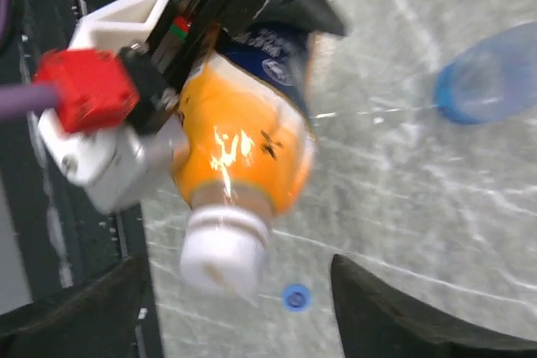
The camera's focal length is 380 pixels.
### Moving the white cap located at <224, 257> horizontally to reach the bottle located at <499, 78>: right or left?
right

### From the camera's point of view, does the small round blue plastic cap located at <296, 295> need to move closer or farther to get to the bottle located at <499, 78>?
closer

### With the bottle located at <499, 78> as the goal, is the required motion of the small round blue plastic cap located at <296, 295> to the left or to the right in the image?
right

